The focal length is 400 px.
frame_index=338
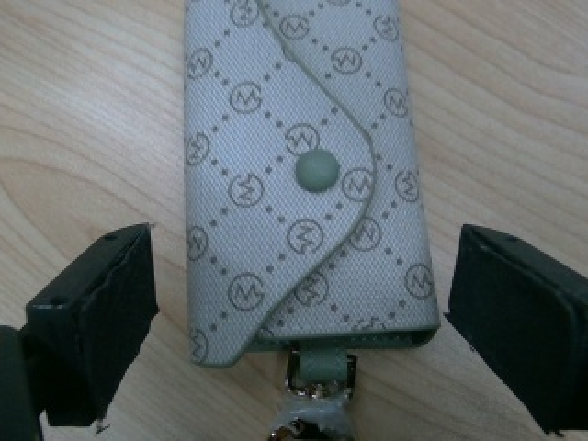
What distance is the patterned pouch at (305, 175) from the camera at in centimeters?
9.4 centimetres.
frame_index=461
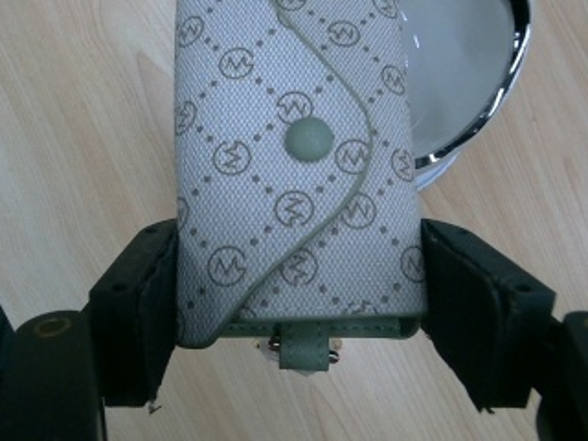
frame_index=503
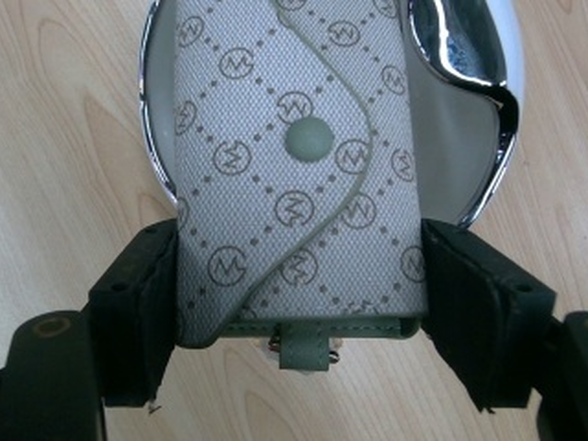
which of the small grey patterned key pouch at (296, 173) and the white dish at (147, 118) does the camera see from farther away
The white dish.
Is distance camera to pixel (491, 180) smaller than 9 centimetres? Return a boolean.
False
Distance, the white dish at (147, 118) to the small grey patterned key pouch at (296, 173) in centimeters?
8.3 centimetres.
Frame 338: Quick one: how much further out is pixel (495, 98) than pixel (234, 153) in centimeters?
3.6 centimetres.
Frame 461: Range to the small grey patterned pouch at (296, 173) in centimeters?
8.2 centimetres.
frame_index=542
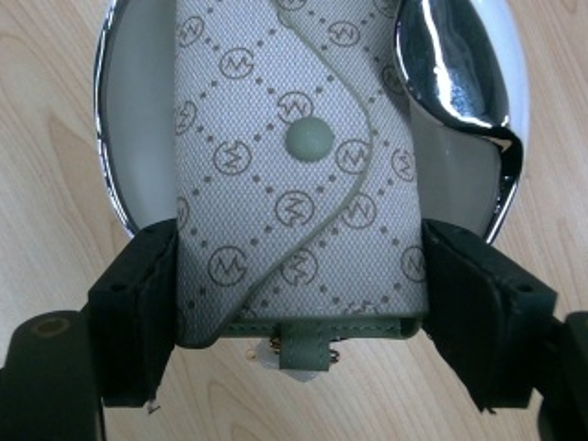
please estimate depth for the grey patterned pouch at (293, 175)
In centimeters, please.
8.2 centimetres.
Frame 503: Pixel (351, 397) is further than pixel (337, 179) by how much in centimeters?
15.4 centimetres.
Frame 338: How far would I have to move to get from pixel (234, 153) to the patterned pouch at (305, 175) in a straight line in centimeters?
1.8 centimetres.
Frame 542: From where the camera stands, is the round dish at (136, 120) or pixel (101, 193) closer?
The round dish at (136, 120).
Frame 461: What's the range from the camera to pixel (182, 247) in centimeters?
8.2 centimetres.
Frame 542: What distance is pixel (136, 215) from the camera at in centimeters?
12.9 centimetres.
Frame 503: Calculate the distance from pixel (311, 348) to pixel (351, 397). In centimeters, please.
17.2 centimetres.
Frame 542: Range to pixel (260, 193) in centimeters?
8.2 centimetres.
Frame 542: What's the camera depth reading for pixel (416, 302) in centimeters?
8.6 centimetres.
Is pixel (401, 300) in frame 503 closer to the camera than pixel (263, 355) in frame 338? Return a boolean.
True
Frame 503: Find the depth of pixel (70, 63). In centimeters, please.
19.6 centimetres.
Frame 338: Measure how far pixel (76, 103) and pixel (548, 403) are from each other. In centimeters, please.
14.1 centimetres.
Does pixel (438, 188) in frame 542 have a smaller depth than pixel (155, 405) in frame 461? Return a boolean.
True
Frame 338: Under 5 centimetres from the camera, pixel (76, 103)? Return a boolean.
False
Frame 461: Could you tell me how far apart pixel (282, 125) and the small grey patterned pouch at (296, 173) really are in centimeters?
1.1 centimetres.
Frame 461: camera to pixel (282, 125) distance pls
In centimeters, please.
8.3 centimetres.
